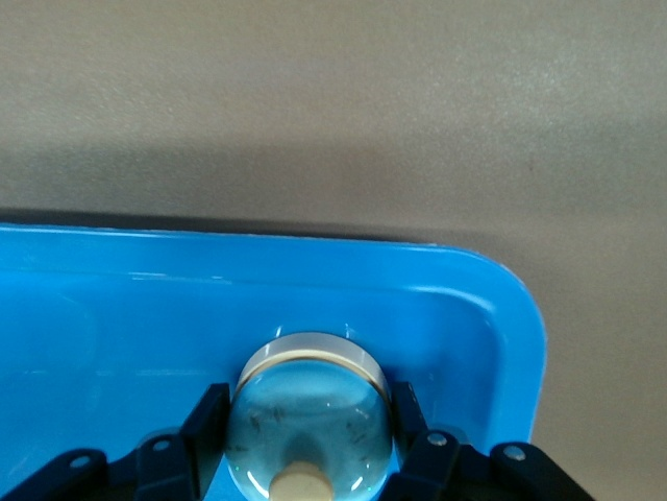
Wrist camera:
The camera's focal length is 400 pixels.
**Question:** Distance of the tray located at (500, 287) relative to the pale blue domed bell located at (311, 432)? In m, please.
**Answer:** 0.071 m

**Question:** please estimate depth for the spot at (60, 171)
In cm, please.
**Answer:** 14.2 cm

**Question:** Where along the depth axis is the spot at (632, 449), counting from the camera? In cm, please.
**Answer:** 16.7 cm

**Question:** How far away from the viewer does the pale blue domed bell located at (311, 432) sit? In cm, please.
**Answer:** 12.0 cm

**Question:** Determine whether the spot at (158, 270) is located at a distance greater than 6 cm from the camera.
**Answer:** Yep

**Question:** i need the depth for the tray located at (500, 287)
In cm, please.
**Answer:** 11.7 cm

